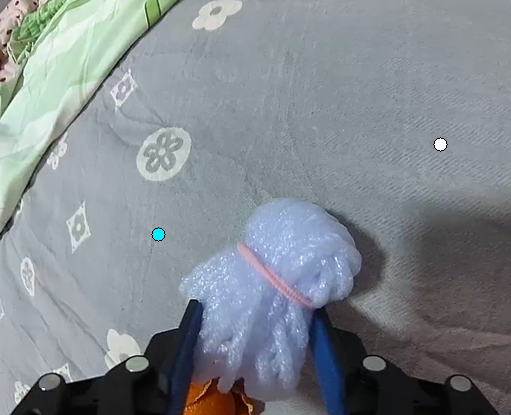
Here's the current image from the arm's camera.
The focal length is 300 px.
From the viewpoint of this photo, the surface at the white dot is 0.115 m away.
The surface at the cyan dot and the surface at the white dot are 0.164 m apart.
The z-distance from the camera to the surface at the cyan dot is 0.181 m.
